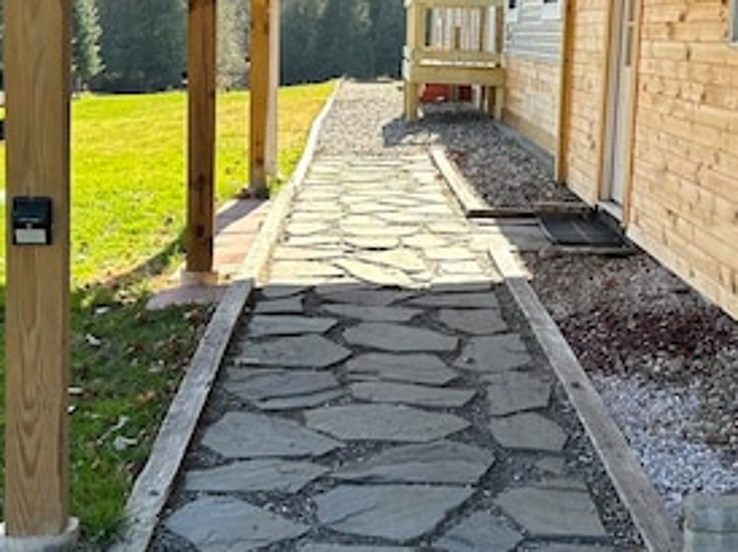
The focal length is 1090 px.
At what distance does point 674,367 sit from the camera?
4861 mm

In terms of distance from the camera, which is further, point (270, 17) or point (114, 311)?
point (270, 17)

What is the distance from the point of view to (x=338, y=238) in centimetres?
772

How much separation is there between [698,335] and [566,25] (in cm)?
499

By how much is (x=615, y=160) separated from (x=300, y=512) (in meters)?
5.54

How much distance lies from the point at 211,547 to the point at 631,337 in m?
2.76

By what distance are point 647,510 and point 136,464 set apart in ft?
5.61

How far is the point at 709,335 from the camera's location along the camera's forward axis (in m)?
5.25

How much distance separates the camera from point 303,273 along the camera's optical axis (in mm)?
6668

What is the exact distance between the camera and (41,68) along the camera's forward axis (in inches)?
112

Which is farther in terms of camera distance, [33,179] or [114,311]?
[114,311]

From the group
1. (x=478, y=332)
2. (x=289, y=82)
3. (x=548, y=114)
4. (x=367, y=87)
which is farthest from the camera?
(x=289, y=82)

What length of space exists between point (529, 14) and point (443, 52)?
2.52 meters

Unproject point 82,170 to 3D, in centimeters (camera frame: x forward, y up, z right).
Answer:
(1151, 110, -291)

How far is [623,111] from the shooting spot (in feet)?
26.3

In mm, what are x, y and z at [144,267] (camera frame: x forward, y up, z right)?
(6796, 61, -1343)

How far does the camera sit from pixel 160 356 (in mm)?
5005

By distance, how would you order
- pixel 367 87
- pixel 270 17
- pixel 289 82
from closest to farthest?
pixel 270 17 < pixel 367 87 < pixel 289 82

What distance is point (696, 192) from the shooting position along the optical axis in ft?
19.5

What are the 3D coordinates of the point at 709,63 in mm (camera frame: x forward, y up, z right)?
(5692, 1153, 1848)

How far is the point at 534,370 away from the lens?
4867 millimetres

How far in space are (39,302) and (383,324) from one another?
9.16ft

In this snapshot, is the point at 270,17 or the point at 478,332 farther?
the point at 270,17
